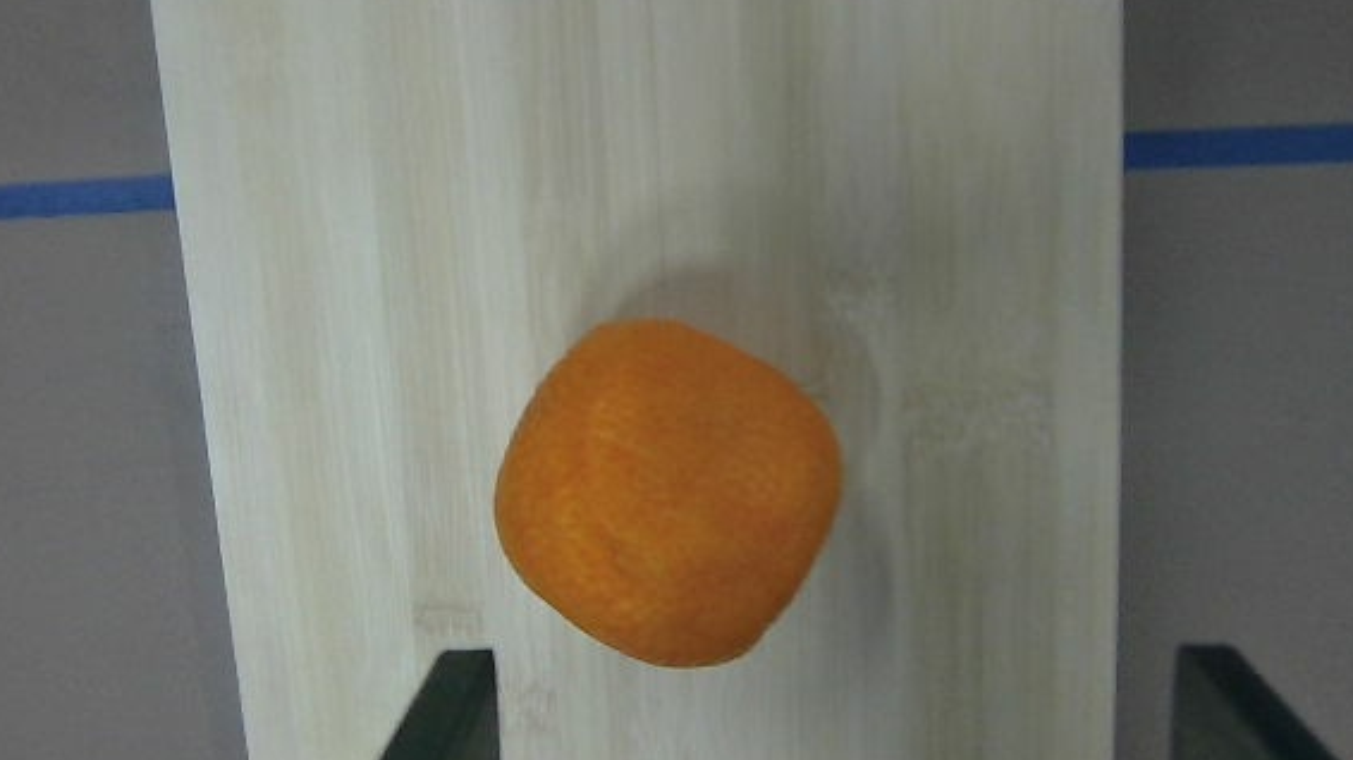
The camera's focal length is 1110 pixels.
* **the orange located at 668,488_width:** 6.8 cm
